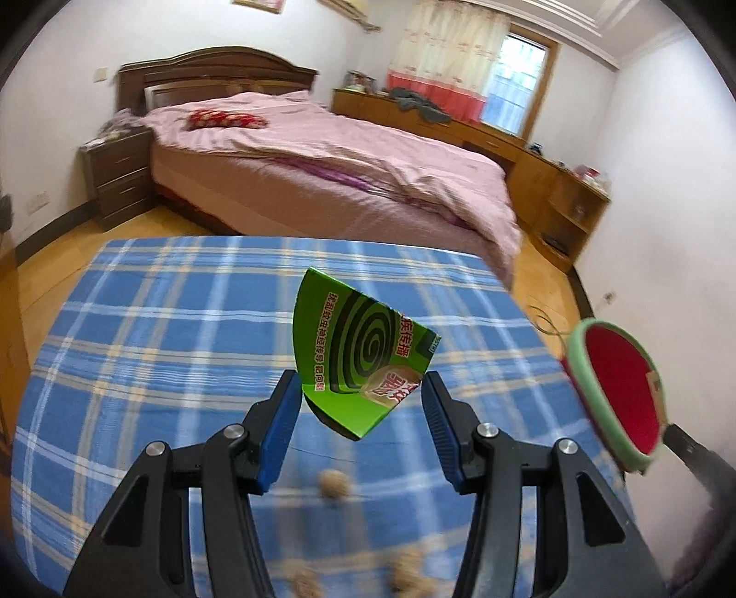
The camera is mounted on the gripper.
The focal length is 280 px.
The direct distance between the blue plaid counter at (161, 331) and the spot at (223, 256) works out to 12 cm.
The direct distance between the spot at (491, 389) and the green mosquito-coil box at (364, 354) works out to 17 cm.
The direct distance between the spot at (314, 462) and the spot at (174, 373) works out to 12 cm.
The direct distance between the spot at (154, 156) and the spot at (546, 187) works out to 319 cm.
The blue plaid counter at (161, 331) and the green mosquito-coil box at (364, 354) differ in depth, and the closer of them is the green mosquito-coil box.
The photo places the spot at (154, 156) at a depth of 109 cm.
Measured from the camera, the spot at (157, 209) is 130 cm away.
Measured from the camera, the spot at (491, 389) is 23 cm away.
